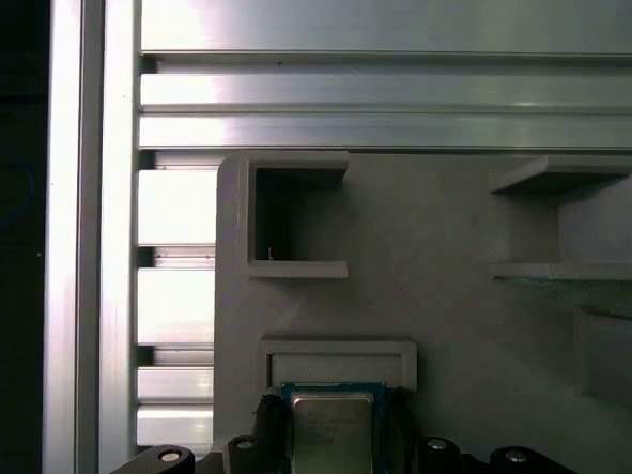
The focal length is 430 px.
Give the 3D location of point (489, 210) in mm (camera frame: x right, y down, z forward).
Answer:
(68, -11, 169)

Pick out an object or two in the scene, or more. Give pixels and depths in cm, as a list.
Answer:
- cpu (332, 438): 14.7 cm

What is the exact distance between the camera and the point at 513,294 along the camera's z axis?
0.549 feet

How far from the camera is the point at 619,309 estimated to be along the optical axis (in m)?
0.169

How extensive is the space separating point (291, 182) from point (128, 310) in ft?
0.279

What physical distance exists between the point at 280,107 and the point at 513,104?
98 millimetres

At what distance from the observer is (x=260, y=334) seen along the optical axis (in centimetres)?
16.4

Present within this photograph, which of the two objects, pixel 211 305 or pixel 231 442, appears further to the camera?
pixel 211 305

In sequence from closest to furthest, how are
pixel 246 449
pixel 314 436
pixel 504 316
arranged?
pixel 246 449
pixel 314 436
pixel 504 316

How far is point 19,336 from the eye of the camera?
0.990 meters

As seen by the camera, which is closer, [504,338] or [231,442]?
[231,442]

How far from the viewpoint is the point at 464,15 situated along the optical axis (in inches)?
7.10

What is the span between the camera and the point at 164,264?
175 mm

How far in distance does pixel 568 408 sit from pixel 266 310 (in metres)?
0.125

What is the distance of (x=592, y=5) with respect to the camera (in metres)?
0.182

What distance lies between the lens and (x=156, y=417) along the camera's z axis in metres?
0.168

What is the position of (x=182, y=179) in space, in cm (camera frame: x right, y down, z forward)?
(-5.5, -2.4, 17.3)

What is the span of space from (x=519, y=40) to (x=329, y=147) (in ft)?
0.303
